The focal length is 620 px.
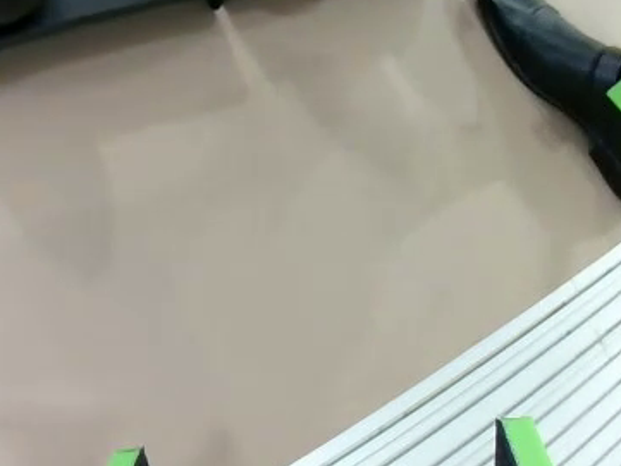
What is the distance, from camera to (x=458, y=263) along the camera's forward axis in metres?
0.486

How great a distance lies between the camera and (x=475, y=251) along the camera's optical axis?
494 mm

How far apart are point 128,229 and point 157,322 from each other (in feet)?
0.221

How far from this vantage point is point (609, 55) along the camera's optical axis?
49.8cm

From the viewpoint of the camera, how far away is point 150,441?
0.386 meters

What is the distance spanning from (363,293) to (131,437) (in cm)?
19.5

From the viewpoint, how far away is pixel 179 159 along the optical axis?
44.1 cm

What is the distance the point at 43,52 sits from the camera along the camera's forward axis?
1.410 ft

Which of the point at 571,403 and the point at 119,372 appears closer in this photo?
the point at 119,372

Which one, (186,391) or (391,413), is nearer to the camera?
(186,391)

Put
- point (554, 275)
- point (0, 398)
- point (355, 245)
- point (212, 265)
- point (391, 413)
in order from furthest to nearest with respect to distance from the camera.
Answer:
point (391, 413) > point (554, 275) > point (355, 245) > point (212, 265) > point (0, 398)

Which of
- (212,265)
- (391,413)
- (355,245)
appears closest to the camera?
(212,265)

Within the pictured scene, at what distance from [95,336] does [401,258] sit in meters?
0.232

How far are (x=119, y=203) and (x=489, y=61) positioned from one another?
13.99 inches

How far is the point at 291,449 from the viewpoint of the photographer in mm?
412

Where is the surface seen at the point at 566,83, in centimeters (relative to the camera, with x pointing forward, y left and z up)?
(52.1, -23.0, 13.8)

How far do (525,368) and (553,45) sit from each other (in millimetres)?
339

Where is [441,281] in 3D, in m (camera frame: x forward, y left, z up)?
(0.479, -0.102, -0.037)

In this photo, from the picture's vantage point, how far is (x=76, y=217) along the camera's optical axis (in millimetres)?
409

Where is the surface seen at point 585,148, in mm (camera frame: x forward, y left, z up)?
(563, -266, 85)

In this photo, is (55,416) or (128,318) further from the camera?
(128,318)

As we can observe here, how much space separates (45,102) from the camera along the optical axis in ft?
1.383

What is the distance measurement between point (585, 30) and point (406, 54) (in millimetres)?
240
